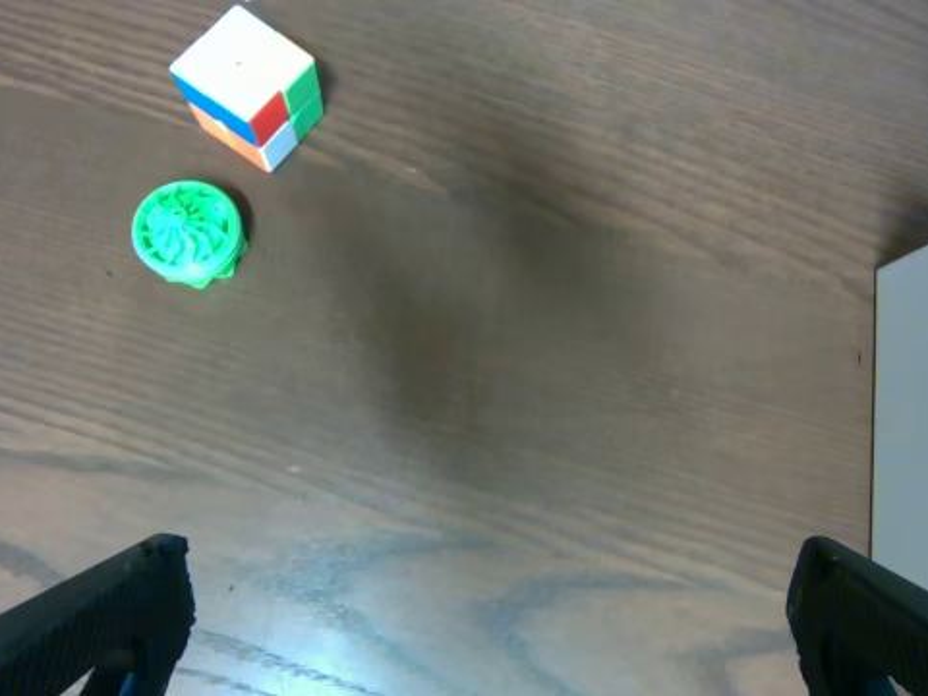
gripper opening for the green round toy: 2.1 inches
